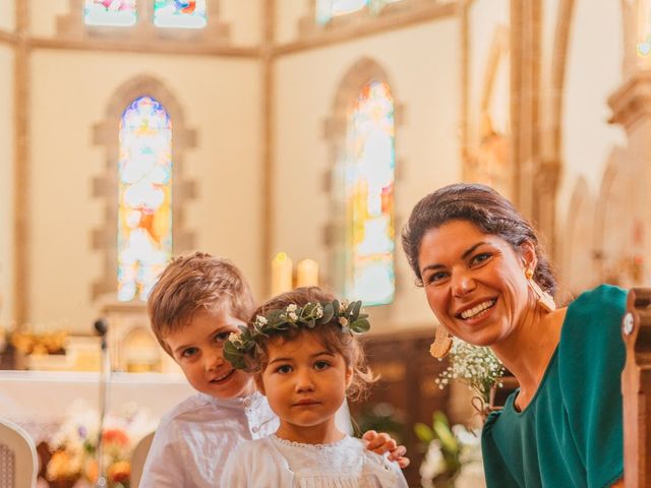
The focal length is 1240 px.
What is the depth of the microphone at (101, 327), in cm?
418.4
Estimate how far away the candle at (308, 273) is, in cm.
666.8
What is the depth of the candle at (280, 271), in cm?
600.8
